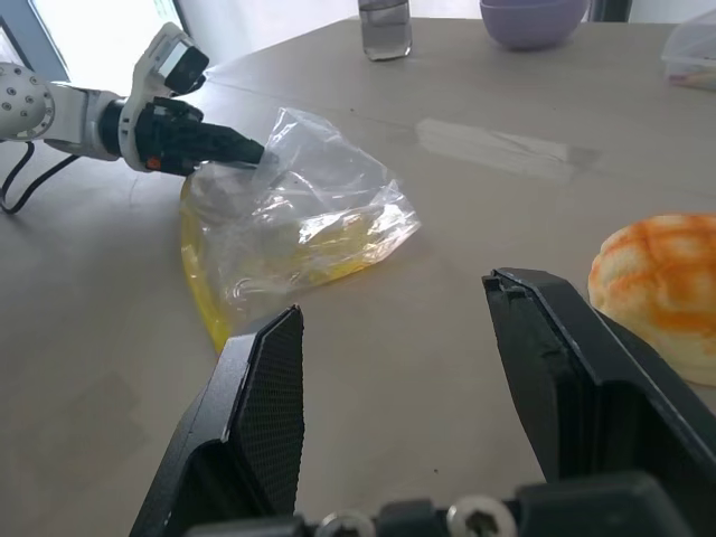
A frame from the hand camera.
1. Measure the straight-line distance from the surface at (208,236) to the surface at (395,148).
Around 0.188 m.
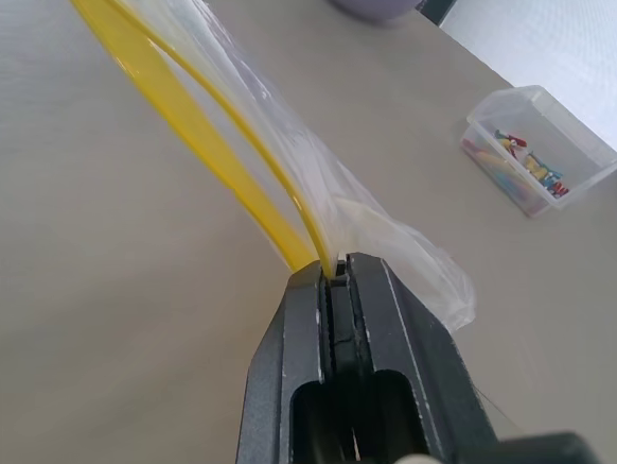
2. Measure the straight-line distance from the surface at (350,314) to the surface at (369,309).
Around 0.005 m.
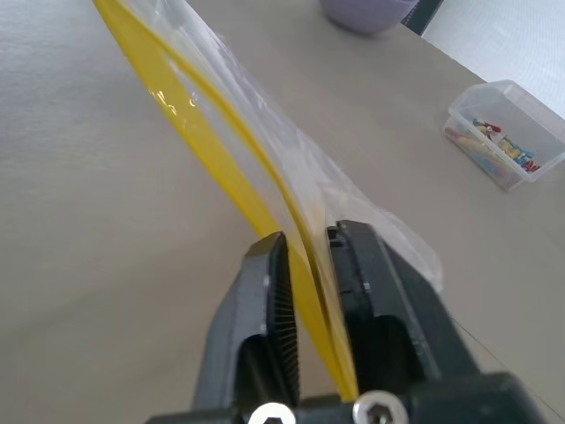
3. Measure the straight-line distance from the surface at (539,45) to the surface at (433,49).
Around 0.283 m.
